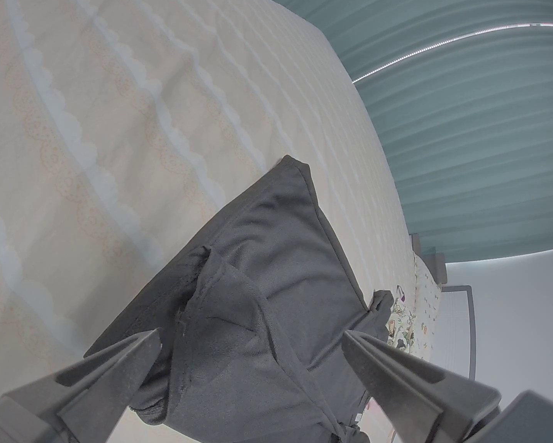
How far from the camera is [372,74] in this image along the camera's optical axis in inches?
44.62

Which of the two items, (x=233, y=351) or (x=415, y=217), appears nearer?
(x=233, y=351)

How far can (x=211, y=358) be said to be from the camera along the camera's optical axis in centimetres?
12.6

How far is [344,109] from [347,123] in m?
0.062

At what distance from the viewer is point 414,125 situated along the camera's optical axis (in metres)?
1.207

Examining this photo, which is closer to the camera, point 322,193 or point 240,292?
point 240,292

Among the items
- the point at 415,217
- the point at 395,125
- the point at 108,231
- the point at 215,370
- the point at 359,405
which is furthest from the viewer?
the point at 415,217

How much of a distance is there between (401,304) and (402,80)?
52.70 inches

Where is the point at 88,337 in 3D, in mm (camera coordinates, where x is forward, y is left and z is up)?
(76, 112, -69)

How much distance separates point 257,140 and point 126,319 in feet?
0.734

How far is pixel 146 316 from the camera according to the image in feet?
0.333

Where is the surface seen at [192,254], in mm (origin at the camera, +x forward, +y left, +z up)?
(142, 64, -24)

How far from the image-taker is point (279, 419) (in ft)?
0.541

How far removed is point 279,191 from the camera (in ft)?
0.738

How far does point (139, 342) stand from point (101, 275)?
0.062 meters

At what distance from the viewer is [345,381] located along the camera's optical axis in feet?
0.990

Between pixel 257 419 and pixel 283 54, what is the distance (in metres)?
0.608

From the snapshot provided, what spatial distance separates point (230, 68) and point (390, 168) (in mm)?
1574

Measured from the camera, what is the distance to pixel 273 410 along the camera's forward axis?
161 mm

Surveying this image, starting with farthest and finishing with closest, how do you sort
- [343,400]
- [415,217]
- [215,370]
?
[415,217]
[343,400]
[215,370]

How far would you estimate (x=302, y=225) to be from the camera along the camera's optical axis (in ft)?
0.830

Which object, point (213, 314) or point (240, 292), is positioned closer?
point (213, 314)

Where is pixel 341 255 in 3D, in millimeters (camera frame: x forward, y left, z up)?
(326, -108, -54)
